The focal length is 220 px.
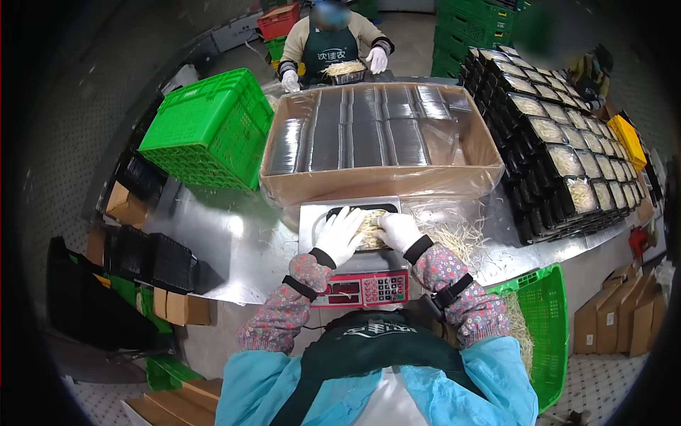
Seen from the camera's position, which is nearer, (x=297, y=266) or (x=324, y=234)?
(x=297, y=266)

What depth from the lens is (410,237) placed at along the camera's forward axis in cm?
43.7

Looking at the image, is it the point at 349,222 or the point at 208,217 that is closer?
the point at 349,222

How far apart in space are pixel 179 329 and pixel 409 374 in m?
1.93

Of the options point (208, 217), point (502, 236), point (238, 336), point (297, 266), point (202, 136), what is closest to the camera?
point (238, 336)

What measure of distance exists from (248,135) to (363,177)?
454 mm

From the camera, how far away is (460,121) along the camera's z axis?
75.3 centimetres

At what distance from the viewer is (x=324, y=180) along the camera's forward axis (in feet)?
1.97

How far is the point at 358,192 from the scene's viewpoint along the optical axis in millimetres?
665

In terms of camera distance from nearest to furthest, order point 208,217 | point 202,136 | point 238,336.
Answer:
point 238,336 → point 202,136 → point 208,217

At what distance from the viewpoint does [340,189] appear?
665mm

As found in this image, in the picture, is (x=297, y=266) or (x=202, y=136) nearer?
(x=297, y=266)

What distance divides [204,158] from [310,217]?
1.334 ft

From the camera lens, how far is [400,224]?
0.45 meters

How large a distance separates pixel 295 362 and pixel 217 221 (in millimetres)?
679

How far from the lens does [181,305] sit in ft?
3.35

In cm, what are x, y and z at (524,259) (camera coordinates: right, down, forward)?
(64.3, 17.7, 59.1)

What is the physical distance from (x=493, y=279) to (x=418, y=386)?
1.814 feet

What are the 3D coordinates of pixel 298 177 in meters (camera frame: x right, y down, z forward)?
(-0.140, -0.090, 0.588)

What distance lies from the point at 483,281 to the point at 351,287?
0.43 m

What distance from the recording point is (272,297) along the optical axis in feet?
1.31

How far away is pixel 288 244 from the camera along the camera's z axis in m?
0.71

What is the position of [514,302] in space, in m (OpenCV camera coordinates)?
(0.741, 0.412, 0.701)
